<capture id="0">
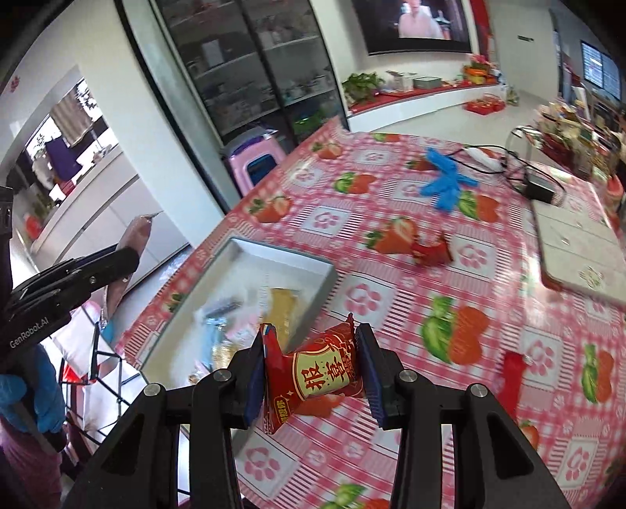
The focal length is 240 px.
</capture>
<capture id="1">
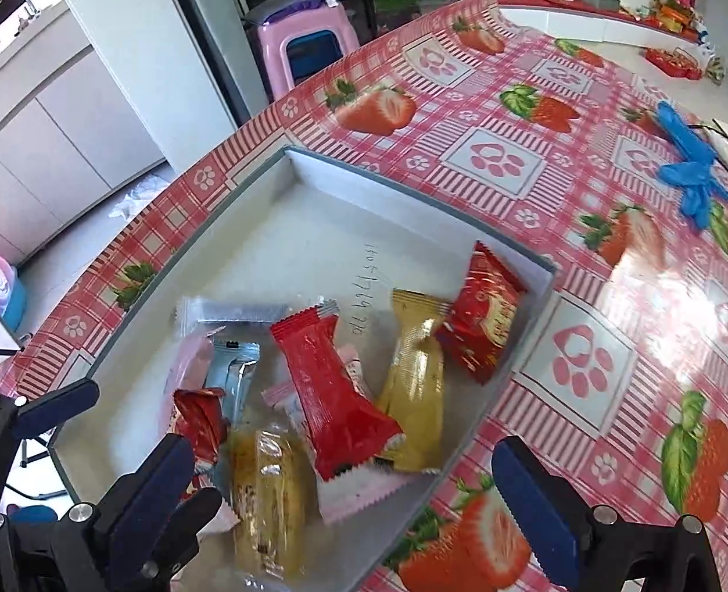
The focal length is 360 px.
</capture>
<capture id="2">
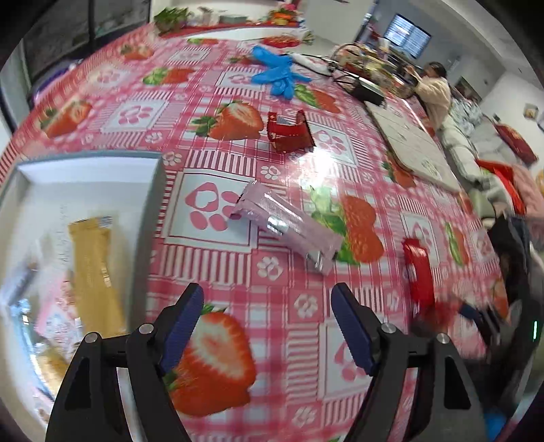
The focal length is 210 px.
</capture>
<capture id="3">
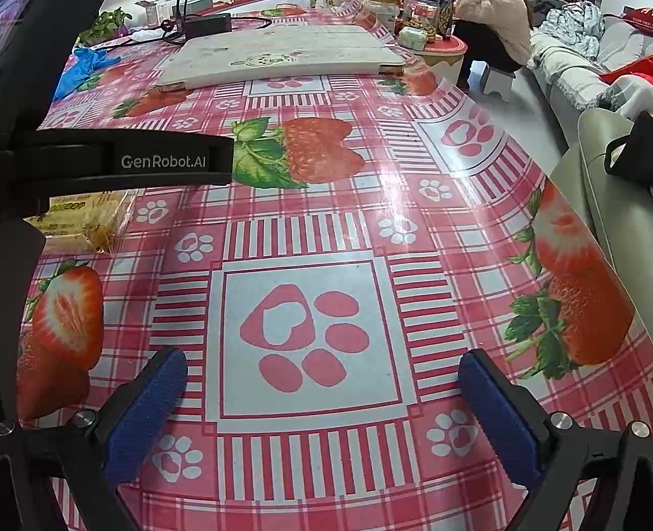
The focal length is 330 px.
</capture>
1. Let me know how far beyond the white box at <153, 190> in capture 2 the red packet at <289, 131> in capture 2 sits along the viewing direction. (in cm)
I'd say 6.7 cm.
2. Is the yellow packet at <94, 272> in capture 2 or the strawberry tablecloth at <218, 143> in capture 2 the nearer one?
The yellow packet is nearer.
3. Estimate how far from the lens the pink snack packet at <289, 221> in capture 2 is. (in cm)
15.8 cm, roughly.
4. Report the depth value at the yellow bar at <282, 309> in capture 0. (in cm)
The yellow bar at <282, 309> in capture 0 sits about 29.7 cm away.
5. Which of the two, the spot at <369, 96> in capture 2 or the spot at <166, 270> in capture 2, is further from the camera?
That would be the spot at <369, 96> in capture 2.
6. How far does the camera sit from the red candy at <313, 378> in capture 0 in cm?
9.5 cm from the camera.
